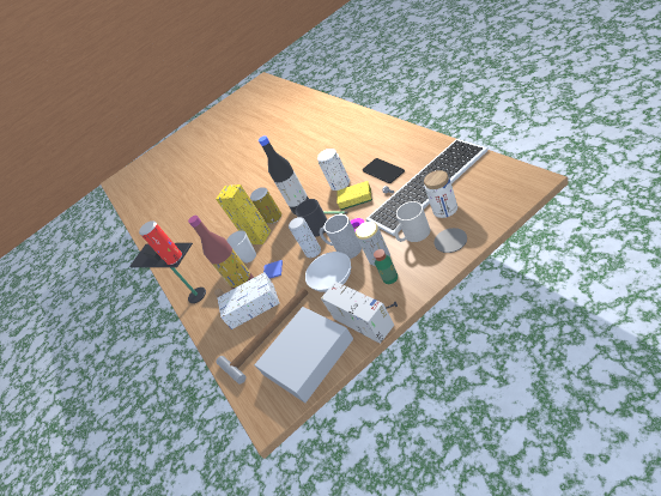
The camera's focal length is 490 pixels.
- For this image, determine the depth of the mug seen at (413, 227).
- approx. 4.5ft
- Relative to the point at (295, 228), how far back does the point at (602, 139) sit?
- approx. 3.1ft
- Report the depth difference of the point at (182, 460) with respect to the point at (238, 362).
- approx. 2.4ft
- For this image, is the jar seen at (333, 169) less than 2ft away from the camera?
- no
